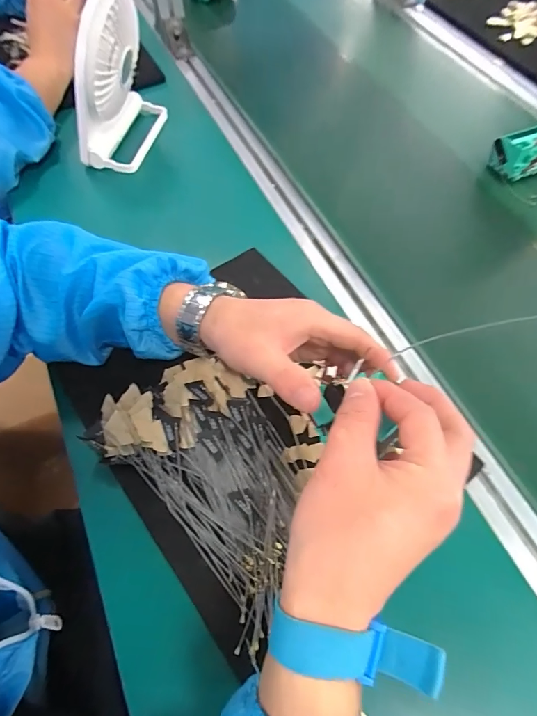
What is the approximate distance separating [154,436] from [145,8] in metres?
0.940

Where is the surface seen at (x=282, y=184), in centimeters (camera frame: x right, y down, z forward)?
(1.9, -21.8, 53.7)

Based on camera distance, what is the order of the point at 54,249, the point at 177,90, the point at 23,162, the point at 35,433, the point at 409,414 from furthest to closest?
1. the point at 35,433
2. the point at 177,90
3. the point at 23,162
4. the point at 54,249
5. the point at 409,414

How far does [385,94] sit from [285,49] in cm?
22.4

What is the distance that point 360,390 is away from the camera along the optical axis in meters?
0.217

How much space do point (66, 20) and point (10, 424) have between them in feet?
2.523

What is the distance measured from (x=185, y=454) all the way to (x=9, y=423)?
2.665 feet

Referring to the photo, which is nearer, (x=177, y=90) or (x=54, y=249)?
(x=54, y=249)

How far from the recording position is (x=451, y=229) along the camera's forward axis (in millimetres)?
720

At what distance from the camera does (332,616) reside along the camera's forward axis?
0.156 m

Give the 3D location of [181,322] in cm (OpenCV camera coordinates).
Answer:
(-6.4, -2.3, 29.9)

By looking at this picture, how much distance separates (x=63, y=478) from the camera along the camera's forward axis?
39.02 inches

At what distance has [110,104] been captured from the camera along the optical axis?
0.533m

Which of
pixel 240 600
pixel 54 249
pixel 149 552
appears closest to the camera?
pixel 240 600

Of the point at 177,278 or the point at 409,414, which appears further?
the point at 177,278

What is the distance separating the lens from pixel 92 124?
52.7cm

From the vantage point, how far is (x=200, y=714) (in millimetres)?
234

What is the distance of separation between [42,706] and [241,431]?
28.9 centimetres

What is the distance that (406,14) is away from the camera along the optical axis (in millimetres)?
799

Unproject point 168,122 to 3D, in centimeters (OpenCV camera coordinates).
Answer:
(-14.6, -33.9, 63.0)

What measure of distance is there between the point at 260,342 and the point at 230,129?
484 mm

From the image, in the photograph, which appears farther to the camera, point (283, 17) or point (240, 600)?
point (283, 17)

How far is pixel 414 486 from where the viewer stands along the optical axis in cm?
16.5
